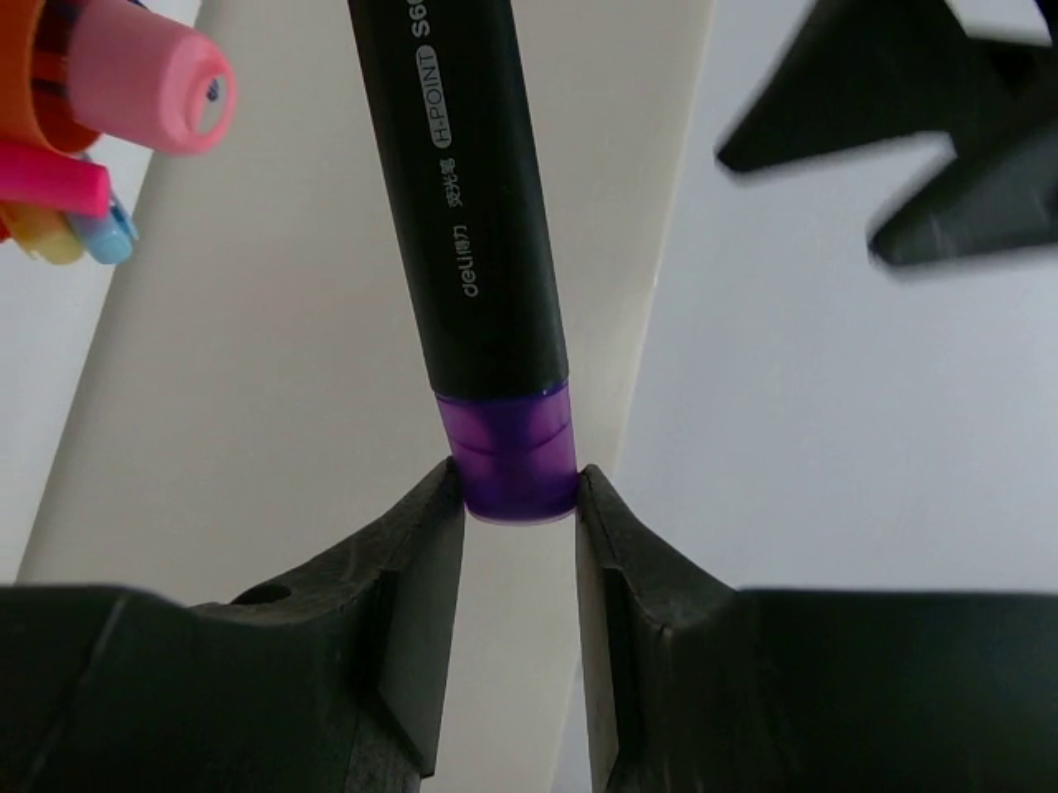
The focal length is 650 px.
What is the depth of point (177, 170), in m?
0.60
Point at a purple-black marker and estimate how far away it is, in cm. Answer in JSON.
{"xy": [442, 65], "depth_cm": 9.8}
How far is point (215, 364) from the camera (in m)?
0.61
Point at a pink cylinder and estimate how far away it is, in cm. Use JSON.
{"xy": [149, 81], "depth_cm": 20.2}
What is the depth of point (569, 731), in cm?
71.3
